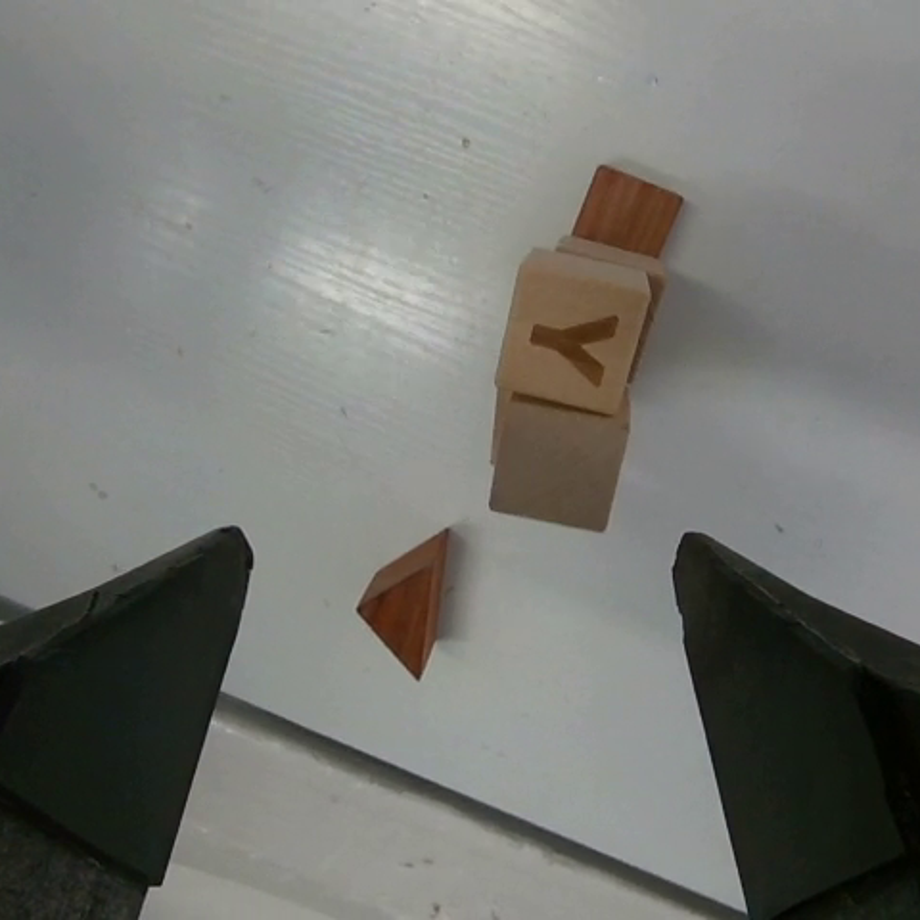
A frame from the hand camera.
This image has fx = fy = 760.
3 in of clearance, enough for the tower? Yes
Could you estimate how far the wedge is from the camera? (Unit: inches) The wedge appears at a camera distance of 11.7 in.
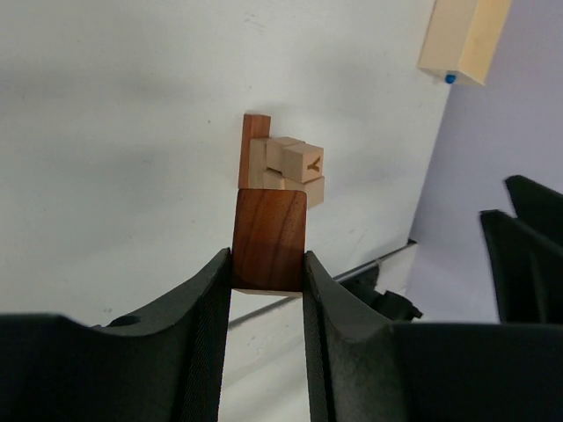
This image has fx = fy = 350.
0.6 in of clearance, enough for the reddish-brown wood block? No
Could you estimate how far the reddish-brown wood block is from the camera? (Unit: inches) The reddish-brown wood block appears at a camera distance of 5.5 in.
